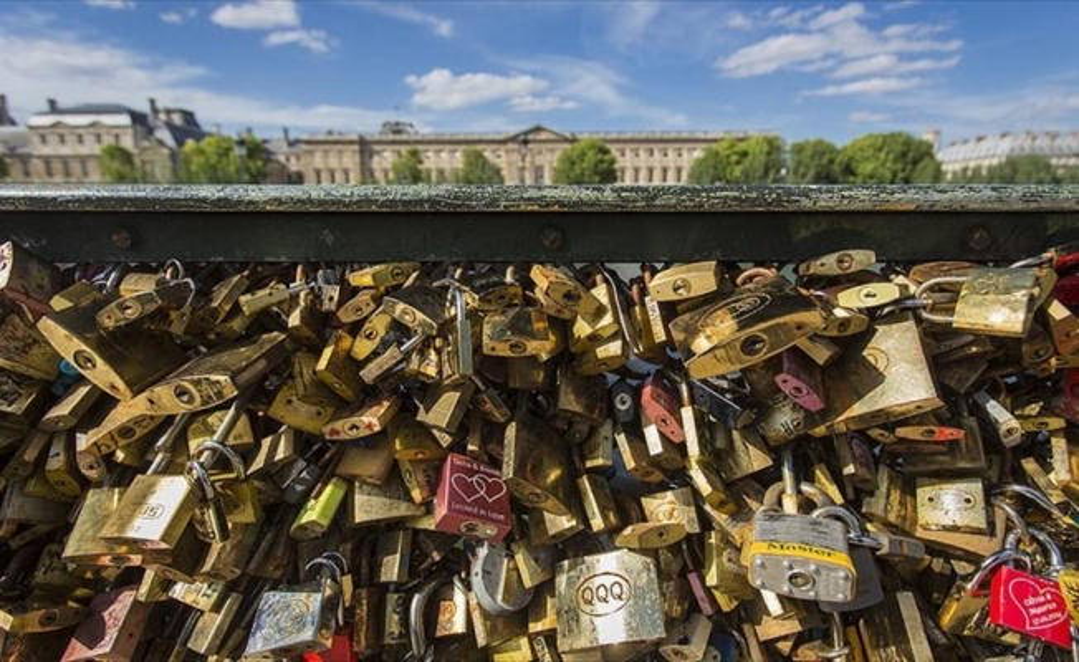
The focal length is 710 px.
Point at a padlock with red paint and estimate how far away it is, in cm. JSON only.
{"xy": [472, 500], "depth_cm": 32.9}
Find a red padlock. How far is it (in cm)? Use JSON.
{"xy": [1030, 606], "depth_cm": 31.6}
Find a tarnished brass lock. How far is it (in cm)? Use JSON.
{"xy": [745, 328], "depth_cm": 28.5}
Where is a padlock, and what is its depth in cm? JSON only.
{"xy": [800, 551], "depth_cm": 28.6}
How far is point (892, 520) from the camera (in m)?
0.337
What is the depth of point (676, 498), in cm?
34.9
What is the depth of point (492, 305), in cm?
32.0
